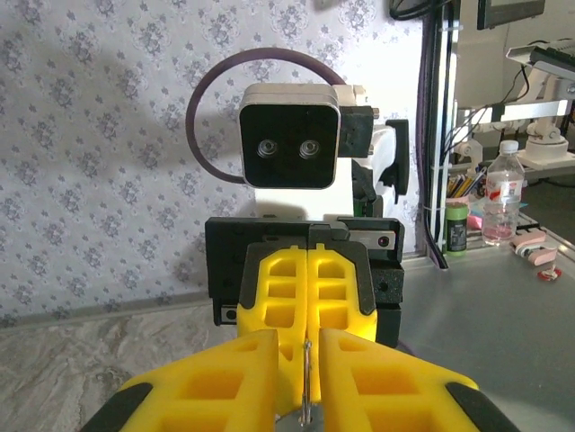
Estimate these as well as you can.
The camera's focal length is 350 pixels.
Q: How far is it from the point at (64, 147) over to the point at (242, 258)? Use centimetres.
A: Straight line: 63.0 cm.
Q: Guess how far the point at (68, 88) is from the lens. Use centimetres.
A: I'd say 60.5 cm.
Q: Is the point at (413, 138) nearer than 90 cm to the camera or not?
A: yes
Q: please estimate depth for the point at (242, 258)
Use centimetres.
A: Roughly 17.6 cm.
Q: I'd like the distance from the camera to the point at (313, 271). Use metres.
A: It's roughly 0.141 m from the lens.
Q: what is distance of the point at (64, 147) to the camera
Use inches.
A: That's 25.3 in.
